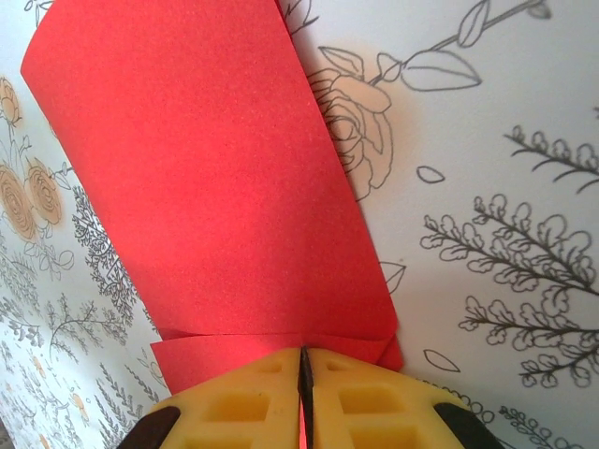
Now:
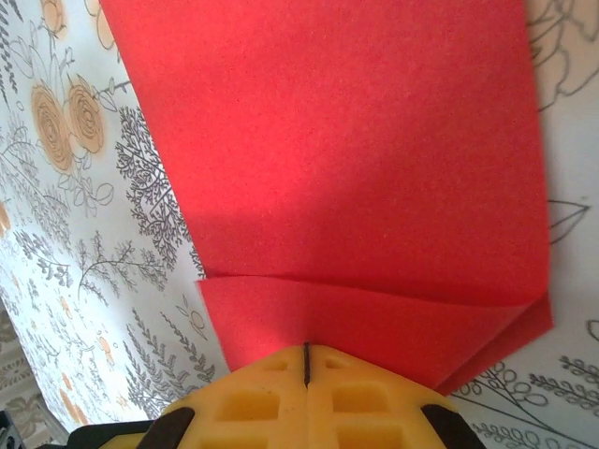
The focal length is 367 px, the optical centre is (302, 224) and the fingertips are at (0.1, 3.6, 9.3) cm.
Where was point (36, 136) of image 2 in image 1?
[1, 208]
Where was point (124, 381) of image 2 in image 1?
[98, 435]
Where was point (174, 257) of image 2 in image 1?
[131, 314]
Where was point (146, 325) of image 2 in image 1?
[114, 378]
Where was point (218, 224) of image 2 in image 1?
[162, 285]
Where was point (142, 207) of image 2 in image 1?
[100, 271]
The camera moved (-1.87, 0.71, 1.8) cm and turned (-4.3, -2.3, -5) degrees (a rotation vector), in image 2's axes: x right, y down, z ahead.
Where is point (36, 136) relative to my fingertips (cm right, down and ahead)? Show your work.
Same point in image 1: (1, 208)
Lens distortion: small
Without the rotation = (1, 208) rotated by (4.3, 2.3, 5) degrees = (26, 156)
Disparity in y = 156 − 136 = 20 px
Pixels from centre = 156 − 224 = -68 px
Depth = (focal length × move down − pixels from centre × move ahead) / disparity = (367 × 0.71 − (-68) × 1.8) / 20 = (260.57 − (-122.4)) / 20 = 382.97 / 20 = 19.1 cm
Right of the camera ≈ -14.1 cm
Down from the camera ≈ -4.7 cm
From the fingertips = (right, down, depth) − fingertips = (-14.1, -4.7, 19.1) − (0.1, 3.6, 9.3) = (-14.2, -8.3, 9.8) cm
Between the fingers? no
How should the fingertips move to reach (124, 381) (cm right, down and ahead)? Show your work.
Same point in image 1: (98, 435)
Lens distortion: small
Without the rotation = (98, 435) rotated by (4.3, 2.3, 5) degrees = (109, 379)
Disparity in x = 109 − 124 = -15 px
Pixels from centre = 109 − 302 = -193 px
Depth = (focal length × move right − pixels from centre × move ahead) / disparity = (367 × (-1.87) − (-193) × 1.8) / (-15) = (-686.29 − (-347.4)) / (-15) = -338.89 / (-15) = 22.6 cm
Right of the camera ≈ -11.1 cm
Down from the camera ≈ 9.8 cm
From the fingertips = (right, down, depth) − fingertips = (-11.1, 9.8, 22.6) − (0.1, 3.6, 9.3) = (-11.2, 6.2, 13.3) cm
Between the fingers? no
